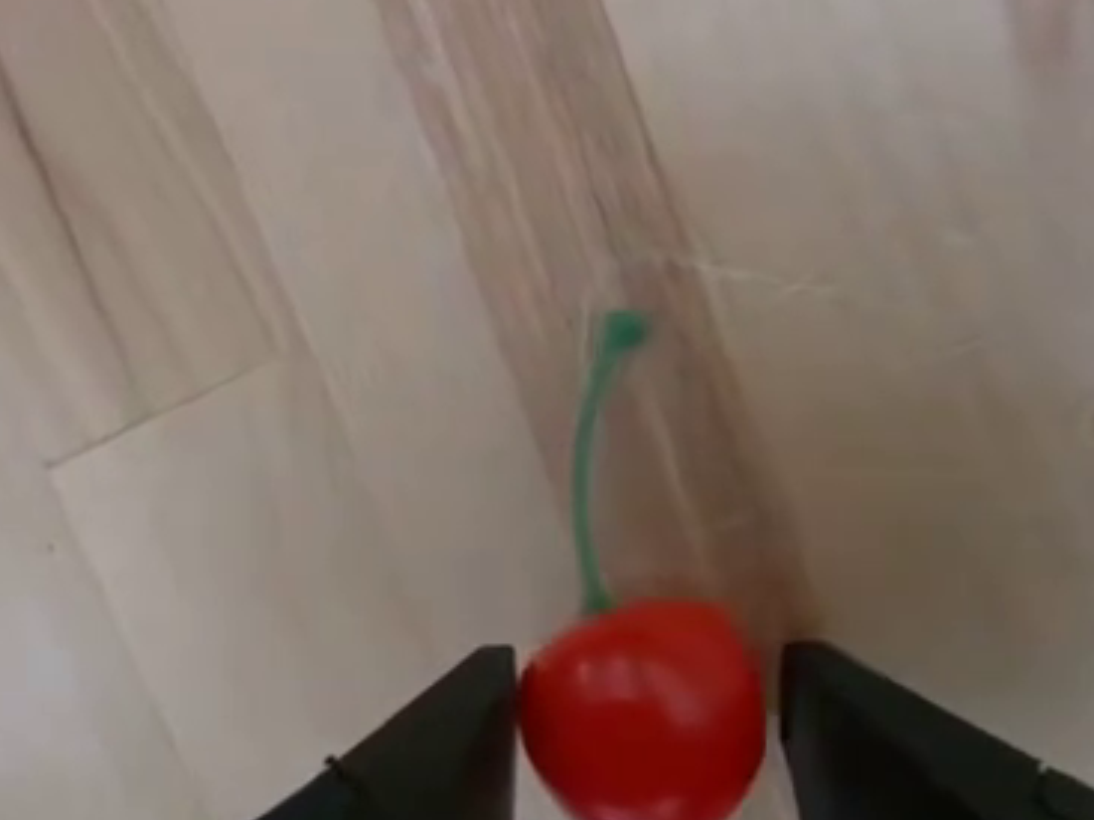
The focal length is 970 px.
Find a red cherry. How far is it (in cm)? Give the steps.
Pixel: (642, 690)
Endpoints: (546, 778), (757, 672)
Span in pixels = √((757 − 546)² + (778 − 672)²) = 236 px
Physical span ≈ 2.4 cm
Distance = focal length × physical span ÷ span in pixels = 970 × 2.4 ÷ 236 = 9.9 cm
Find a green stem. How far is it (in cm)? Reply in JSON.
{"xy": [627, 329], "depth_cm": 9.9}
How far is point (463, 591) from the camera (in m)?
0.113
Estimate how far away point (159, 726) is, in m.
0.133
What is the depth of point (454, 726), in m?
0.082
